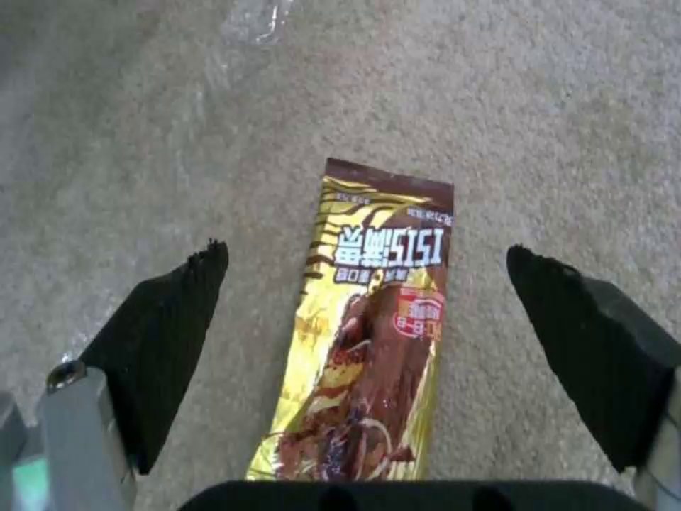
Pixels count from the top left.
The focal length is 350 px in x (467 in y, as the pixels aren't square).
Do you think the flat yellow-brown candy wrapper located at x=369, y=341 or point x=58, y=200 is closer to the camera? the flat yellow-brown candy wrapper located at x=369, y=341
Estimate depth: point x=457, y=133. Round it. about 22 cm
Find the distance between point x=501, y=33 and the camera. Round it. about 24 cm
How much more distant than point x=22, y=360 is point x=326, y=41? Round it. about 6 cm
